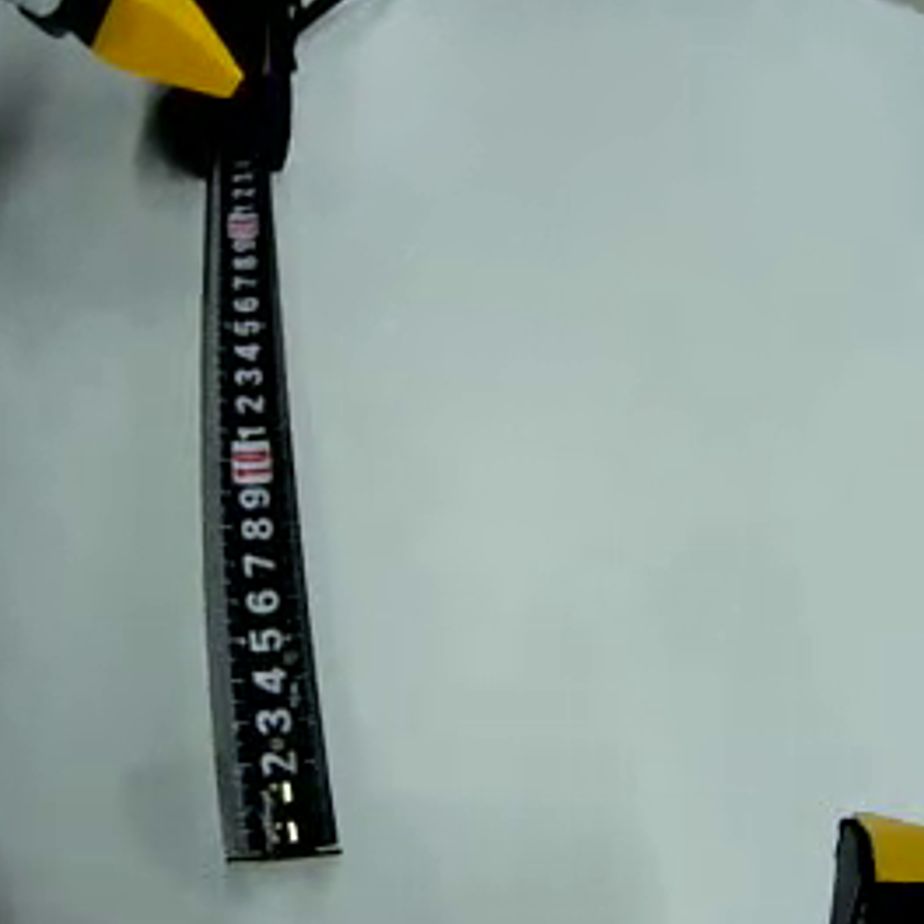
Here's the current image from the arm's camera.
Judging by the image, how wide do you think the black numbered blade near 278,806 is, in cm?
My estimate is 2.3 centimeters.

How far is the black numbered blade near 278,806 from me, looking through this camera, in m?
Around 0.148 meters.

